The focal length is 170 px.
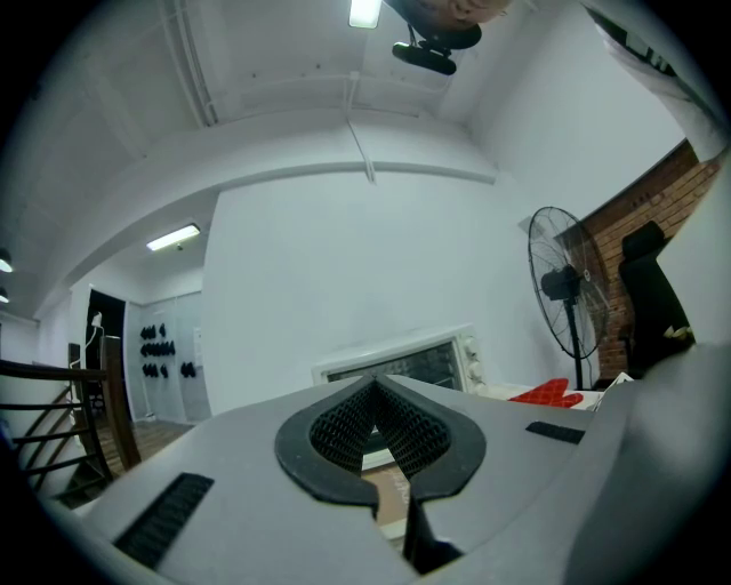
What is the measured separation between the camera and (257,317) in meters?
0.70

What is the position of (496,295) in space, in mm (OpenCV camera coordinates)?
(770, 22, 906)

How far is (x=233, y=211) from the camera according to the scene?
826 mm

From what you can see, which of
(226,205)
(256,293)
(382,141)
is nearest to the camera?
(256,293)

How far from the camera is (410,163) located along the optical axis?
1048mm

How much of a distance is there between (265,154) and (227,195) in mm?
403

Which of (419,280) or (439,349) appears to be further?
(419,280)

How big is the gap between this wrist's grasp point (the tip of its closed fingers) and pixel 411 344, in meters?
0.29

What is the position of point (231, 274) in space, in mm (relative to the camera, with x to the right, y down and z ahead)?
(-690, -85, 730)

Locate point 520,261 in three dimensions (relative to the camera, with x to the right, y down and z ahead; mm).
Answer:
(1117, -227, 1024)

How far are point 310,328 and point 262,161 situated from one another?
1170mm

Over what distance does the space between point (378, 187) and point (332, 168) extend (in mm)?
334

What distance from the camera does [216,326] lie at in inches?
25.77

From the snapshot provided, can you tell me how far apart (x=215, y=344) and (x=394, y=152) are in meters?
1.63

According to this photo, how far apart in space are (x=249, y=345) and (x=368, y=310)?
0.56 meters

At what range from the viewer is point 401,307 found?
803 millimetres

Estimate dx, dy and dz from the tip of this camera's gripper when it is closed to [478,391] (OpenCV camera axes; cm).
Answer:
(27.2, 20.3, 25.4)

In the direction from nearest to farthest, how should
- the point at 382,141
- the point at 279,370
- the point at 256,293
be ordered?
the point at 279,370, the point at 256,293, the point at 382,141

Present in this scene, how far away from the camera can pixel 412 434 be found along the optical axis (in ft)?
0.24

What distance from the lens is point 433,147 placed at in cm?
117.2

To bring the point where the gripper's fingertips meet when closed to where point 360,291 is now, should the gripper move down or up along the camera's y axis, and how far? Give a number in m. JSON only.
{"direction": "up", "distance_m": 0.053}

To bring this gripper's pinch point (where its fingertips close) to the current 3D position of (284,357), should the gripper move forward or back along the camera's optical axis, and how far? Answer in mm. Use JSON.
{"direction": "forward", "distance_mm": 561}

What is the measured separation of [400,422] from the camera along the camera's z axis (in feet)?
0.27

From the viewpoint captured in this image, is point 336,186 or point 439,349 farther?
point 336,186

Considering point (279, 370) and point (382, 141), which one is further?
point (382, 141)

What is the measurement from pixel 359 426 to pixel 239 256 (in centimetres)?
97.9

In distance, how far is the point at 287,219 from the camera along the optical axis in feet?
2.79
